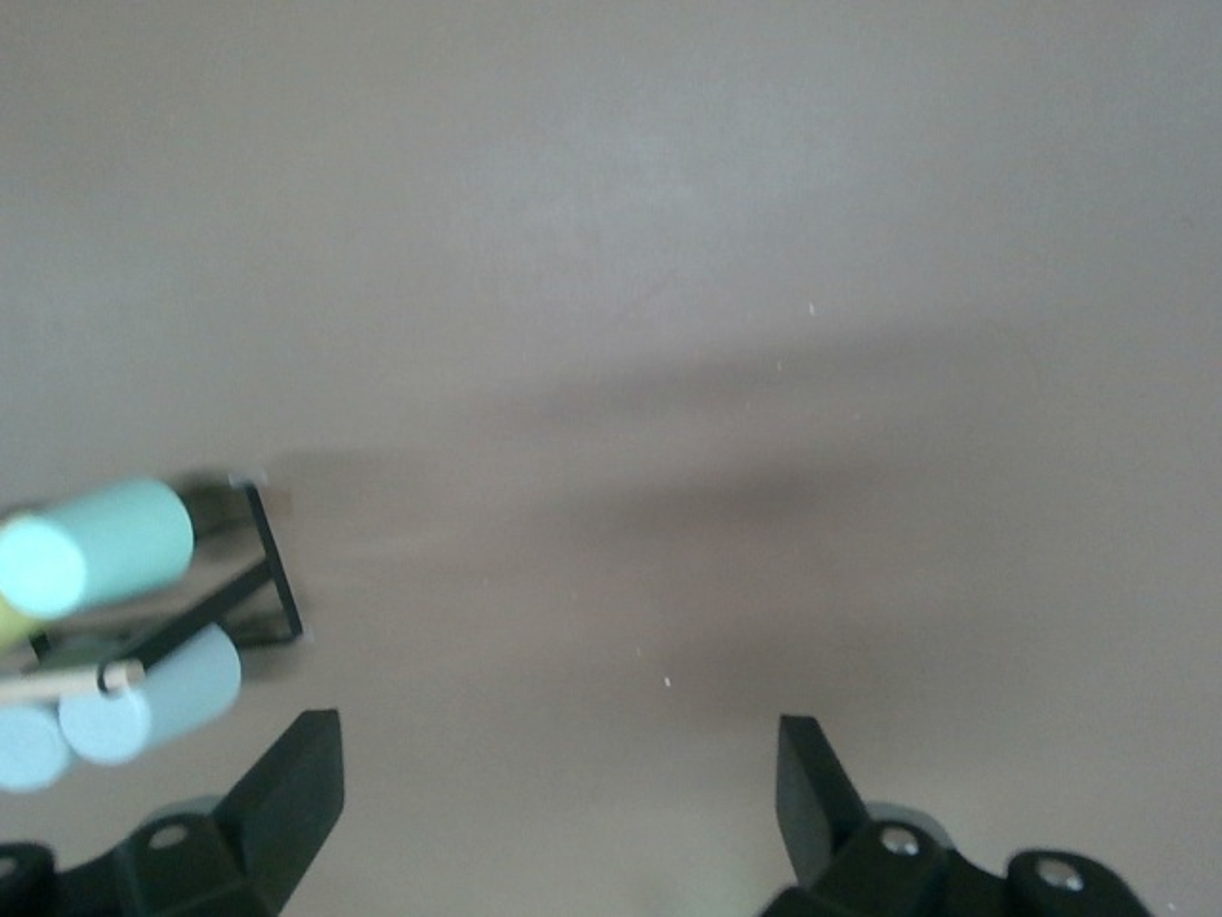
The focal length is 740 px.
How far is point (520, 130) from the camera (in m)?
0.480
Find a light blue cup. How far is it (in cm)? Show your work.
Location: (117, 543)
Endpoints: (77, 500), (109, 600)
Span in pixels = √((109 - 77)² + (600 - 500)²) = 105 px
True span ≈ 6.3 cm
Depth = focal length · true span / span in pixels = 740 · 6.3 / 105 = 44.4 cm
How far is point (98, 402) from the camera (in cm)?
55.6
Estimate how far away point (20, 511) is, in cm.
58.6
